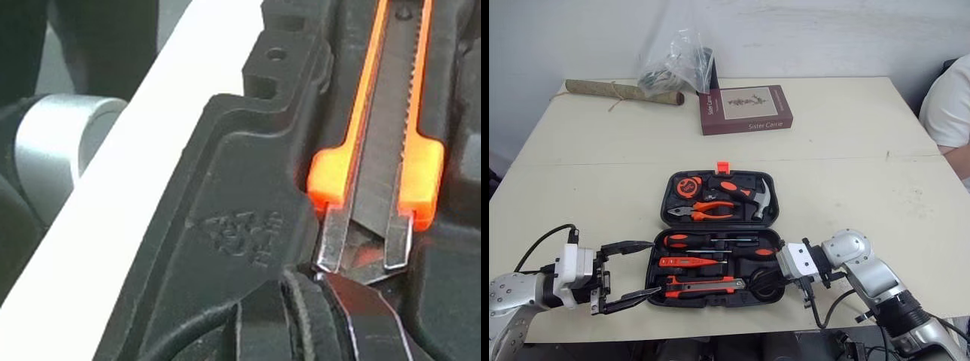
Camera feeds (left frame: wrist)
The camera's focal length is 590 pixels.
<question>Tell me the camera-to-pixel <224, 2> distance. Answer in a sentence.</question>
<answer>It's 20.1 centimetres away.</answer>
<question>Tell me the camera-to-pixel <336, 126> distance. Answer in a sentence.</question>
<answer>It's 13.6 centimetres away.</answer>
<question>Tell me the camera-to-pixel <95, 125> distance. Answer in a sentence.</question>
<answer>It's 33.7 centimetres away.</answer>
